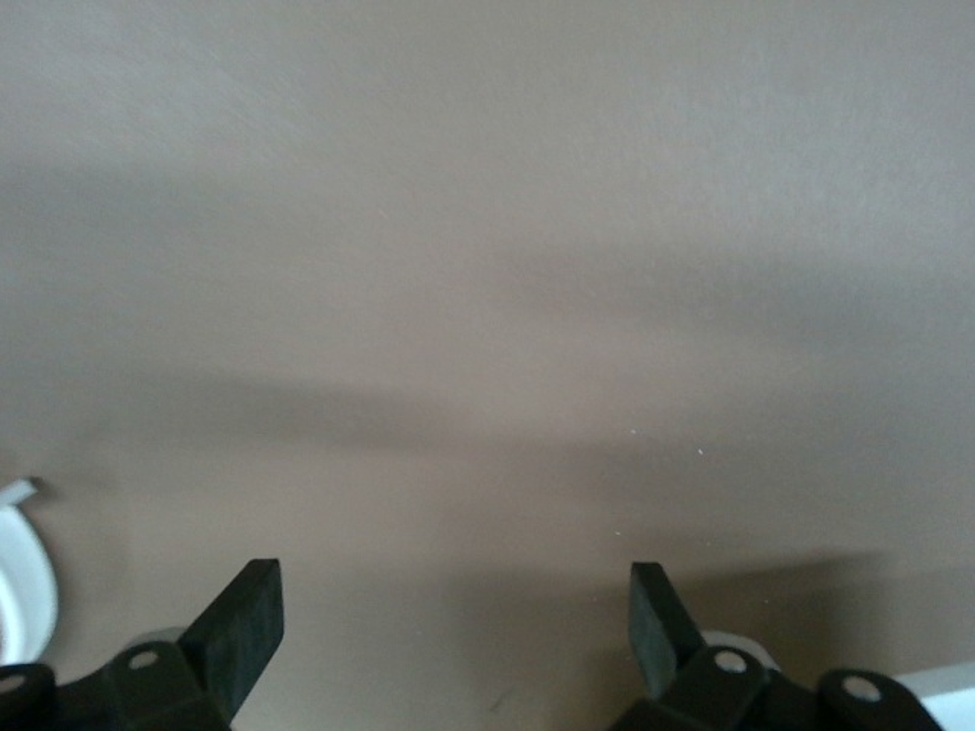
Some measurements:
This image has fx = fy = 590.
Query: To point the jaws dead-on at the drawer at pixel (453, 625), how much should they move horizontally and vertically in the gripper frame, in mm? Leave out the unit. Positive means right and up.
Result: (-11, -88)
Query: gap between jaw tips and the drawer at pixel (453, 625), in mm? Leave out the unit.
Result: 171
